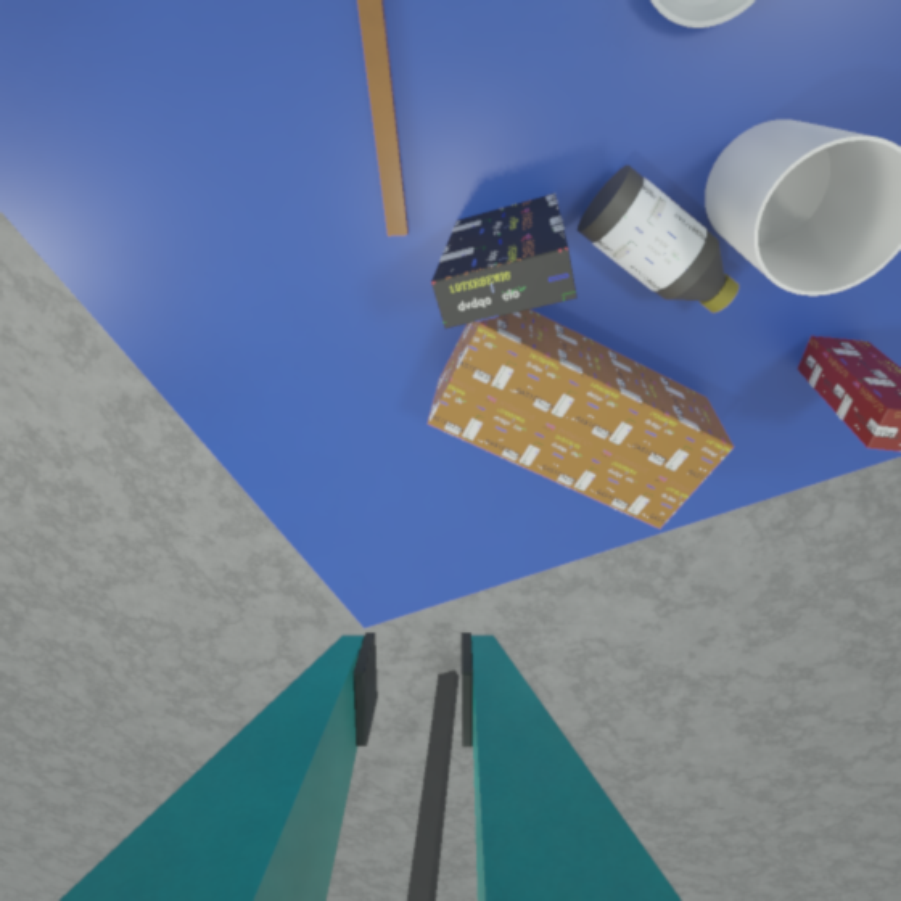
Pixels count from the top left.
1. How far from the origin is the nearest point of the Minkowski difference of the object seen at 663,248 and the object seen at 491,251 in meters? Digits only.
0.012
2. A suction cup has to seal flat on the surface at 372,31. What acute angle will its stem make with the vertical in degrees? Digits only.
0
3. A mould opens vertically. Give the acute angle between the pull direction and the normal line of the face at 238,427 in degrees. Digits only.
0
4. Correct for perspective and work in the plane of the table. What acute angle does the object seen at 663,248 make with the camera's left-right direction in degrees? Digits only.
34
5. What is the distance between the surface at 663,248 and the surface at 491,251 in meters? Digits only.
0.154
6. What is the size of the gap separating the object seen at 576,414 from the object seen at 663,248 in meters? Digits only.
0.069
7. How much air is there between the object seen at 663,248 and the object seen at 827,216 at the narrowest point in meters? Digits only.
0.005
